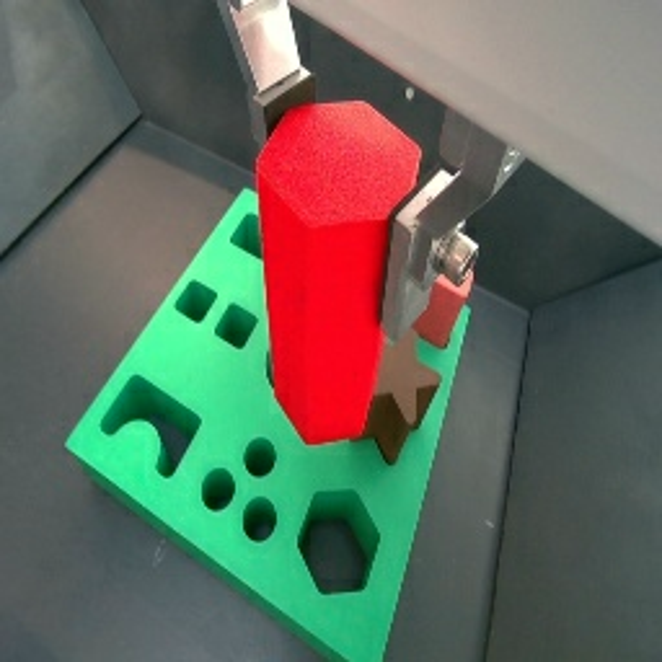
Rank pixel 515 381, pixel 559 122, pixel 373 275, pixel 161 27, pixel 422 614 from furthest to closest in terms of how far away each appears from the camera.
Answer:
pixel 161 27 → pixel 515 381 → pixel 422 614 → pixel 373 275 → pixel 559 122

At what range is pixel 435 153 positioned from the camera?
0.392m

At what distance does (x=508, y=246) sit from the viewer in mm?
400

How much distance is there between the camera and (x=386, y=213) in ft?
0.376

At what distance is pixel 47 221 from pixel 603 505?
53.4 centimetres

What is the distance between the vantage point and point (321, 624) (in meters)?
0.237

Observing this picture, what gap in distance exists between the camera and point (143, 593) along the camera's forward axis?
28.0 cm

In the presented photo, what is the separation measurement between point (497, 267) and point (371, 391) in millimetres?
289

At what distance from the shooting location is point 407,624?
0.285 meters

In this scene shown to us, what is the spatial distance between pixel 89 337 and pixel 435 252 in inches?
13.84

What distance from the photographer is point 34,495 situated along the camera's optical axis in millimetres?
301

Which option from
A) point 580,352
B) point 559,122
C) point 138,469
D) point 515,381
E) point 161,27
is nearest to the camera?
point 559,122

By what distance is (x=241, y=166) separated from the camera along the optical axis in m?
0.482

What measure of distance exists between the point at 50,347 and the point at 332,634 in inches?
11.90

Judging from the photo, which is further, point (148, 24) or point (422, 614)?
point (148, 24)

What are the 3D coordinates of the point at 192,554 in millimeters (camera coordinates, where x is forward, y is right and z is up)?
(282, -92, -118)

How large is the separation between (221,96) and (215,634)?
0.397 meters

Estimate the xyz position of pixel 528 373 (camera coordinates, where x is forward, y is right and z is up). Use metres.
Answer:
(0.379, 0.194, -0.030)

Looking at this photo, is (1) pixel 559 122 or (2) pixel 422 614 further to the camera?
(2) pixel 422 614

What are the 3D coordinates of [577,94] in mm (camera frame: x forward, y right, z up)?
(59, 38, 26)

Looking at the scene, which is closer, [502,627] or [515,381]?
[502,627]

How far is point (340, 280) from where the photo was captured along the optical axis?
128 mm

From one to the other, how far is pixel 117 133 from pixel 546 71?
0.527 metres
